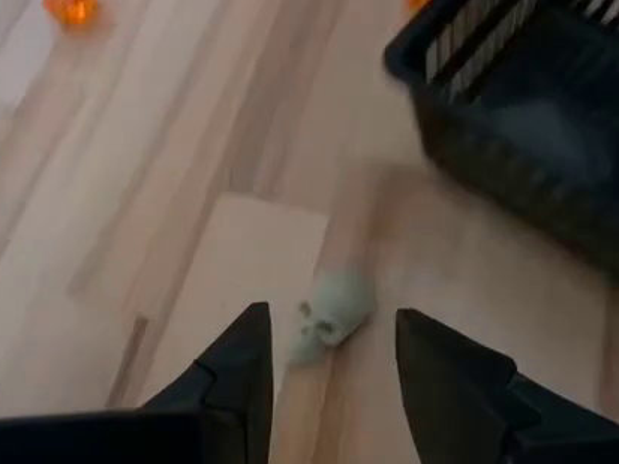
Need depth of the spot at 565,389 from the camera. 14.2 centimeters
Give the depth of the spot at 182,253 relative to the camera. 17.0 centimeters
what is distance of the spot at 2,24 to the camera 22.1 centimeters
checking depth order, the spot at 574,255 or the spot at 209,195 nearer the camera? The spot at 574,255
How far is the spot at 483,300 from where the picture was taken? 15.4 centimeters
the depth at the spot at 519,436? 6.1 centimeters
